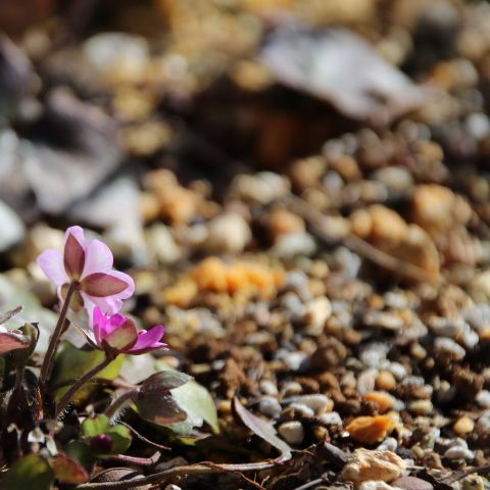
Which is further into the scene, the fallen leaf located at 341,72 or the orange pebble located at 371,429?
It would be the fallen leaf.

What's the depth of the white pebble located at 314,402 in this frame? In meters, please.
Approximately 0.262 m.

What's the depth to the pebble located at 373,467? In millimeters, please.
I'd estimate 244 mm.

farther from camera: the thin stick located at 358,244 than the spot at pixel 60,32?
No

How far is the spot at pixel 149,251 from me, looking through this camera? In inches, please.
The camera is 13.2 in from the spot at pixel 149,251.

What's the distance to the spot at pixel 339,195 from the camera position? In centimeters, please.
Roughly 36.0 cm.

